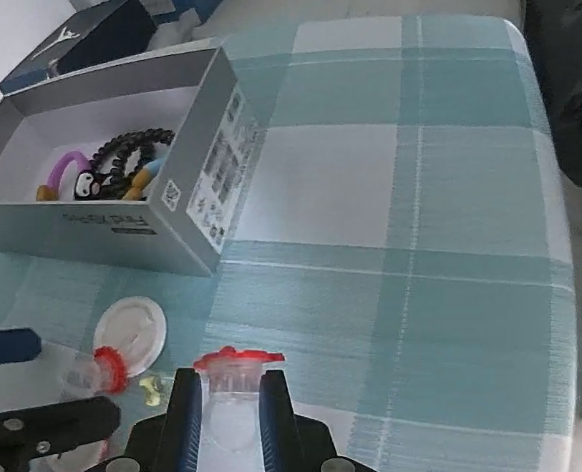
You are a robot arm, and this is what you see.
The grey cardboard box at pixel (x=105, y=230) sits 18.4 cm from the camera.
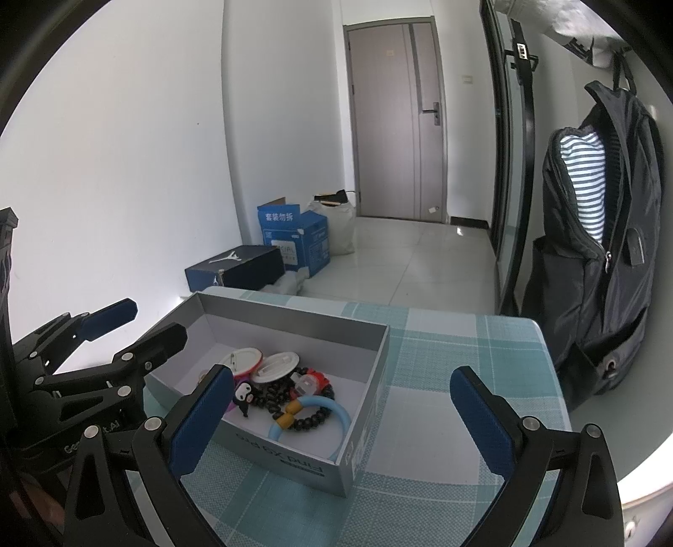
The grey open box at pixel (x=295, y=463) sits 10.2 cm from the camera.
